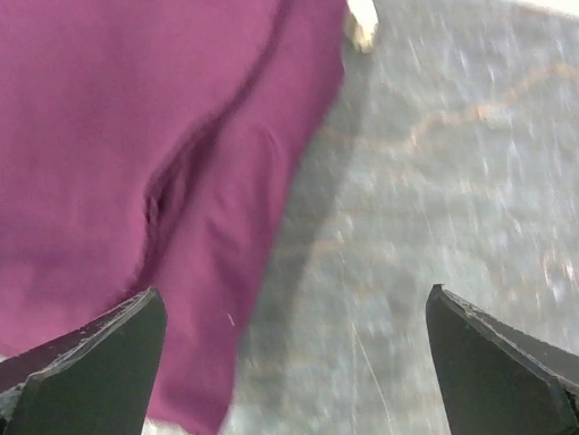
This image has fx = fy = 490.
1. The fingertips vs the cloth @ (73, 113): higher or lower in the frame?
lower
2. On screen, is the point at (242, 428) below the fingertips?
yes
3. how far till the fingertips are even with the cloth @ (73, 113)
19.2 centimeters
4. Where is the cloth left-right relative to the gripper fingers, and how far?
left: 14.9 centimeters
